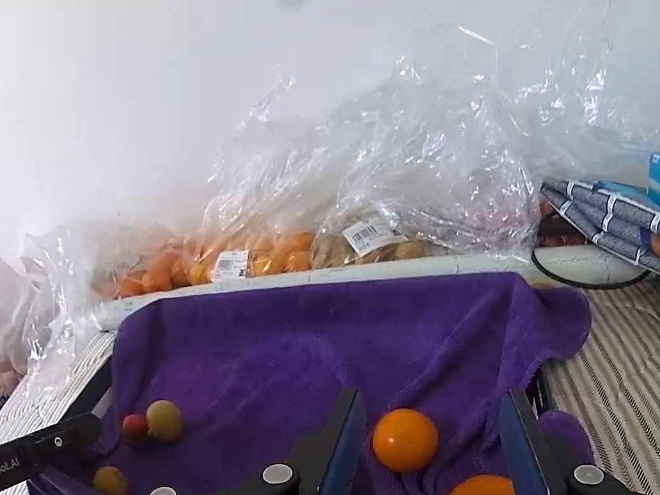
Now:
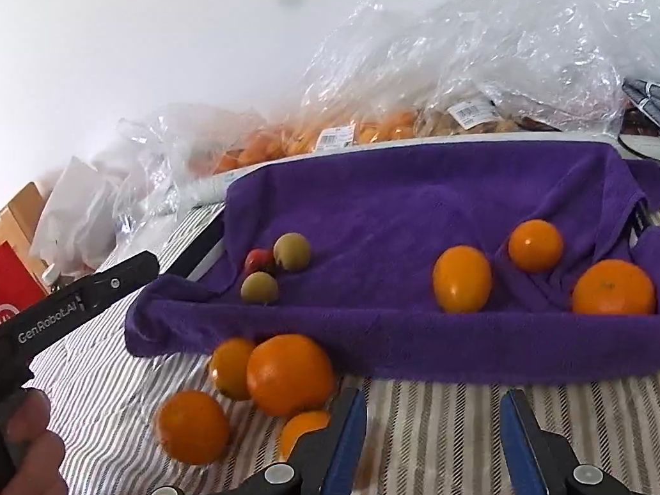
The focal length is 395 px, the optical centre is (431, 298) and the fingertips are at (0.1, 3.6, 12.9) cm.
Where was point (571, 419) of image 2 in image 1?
out of view
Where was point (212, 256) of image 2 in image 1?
[102, 405]
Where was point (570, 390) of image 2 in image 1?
out of view
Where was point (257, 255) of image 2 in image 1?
[131, 422]
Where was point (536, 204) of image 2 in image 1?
[426, 361]
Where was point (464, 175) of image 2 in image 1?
[351, 321]
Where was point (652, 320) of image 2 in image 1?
out of view
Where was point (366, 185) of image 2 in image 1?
[250, 331]
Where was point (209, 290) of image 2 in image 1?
[95, 450]
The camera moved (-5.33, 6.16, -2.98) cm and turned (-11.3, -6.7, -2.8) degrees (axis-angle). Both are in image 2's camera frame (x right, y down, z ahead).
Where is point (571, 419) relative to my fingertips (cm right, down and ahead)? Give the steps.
Same point in image 1: out of view, so can't triangulate
Estimated depth ≈ 16.2 cm
Right of the camera ≈ 6.2 cm
Down from the camera ≈ 5.4 cm
From the fingertips = (right, down, depth) − fingertips = (6.2, 5.4, 16.2) − (0.1, 3.6, 12.9) = (6.1, 1.8, 3.3) cm
Would the fingertips close on that exact spot? no
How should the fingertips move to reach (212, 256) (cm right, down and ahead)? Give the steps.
Same point in image 1: (102, 405)
Lens distortion: too large to triangulate
Estimated depth ≈ 29.3 cm
Right of the camera ≈ -18.3 cm
Down from the camera ≈ -3.6 cm
From the fingertips = (right, down, depth) − fingertips = (-18.3, -3.6, 29.3) − (0.1, 3.6, 12.9) = (-18.4, -7.2, 16.4) cm
Would the fingertips close on that exact spot? no
